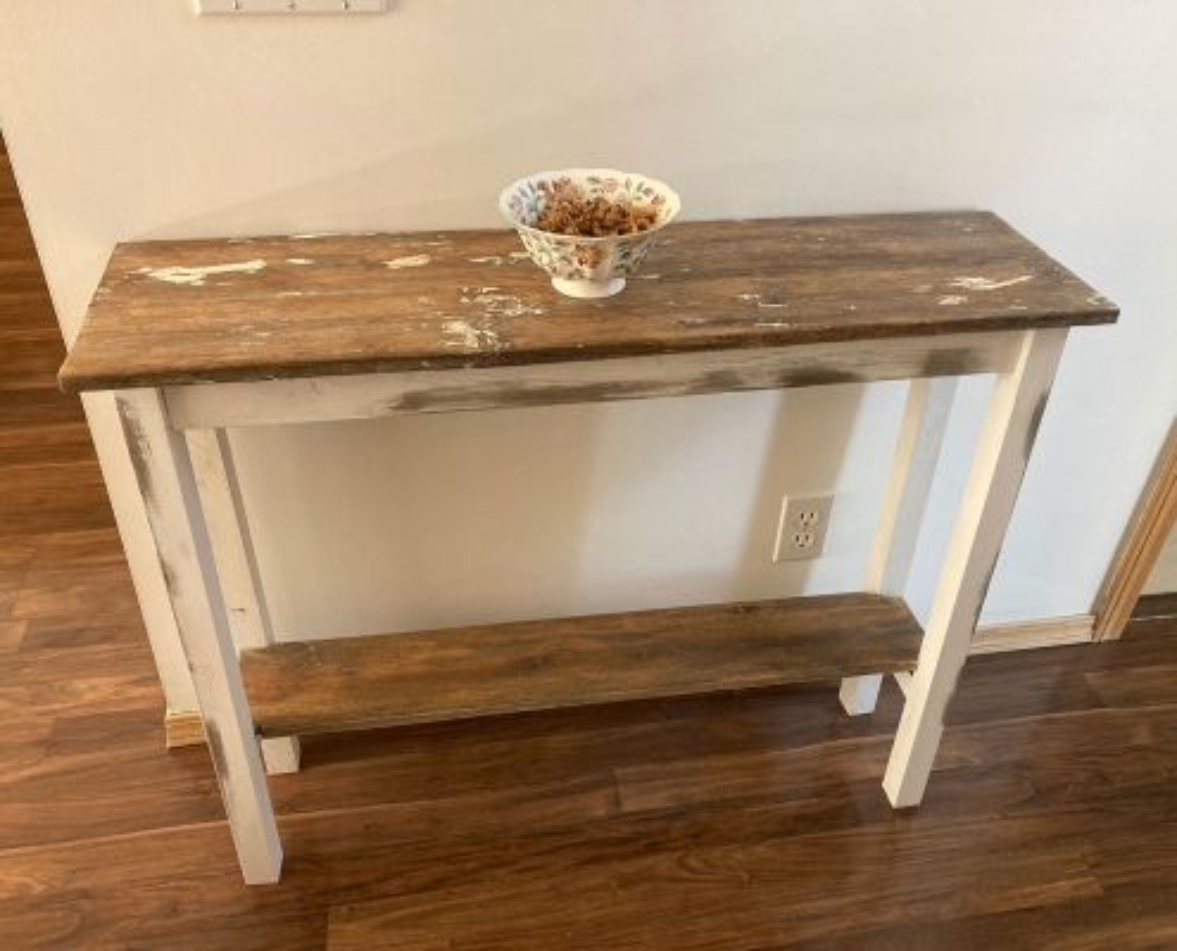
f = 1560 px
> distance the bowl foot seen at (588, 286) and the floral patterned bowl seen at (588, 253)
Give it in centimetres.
5.6
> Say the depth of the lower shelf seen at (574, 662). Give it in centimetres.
197.5
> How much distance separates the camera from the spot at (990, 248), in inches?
69.6
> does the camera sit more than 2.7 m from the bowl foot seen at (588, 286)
nope
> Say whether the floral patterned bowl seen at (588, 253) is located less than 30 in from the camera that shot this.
nope
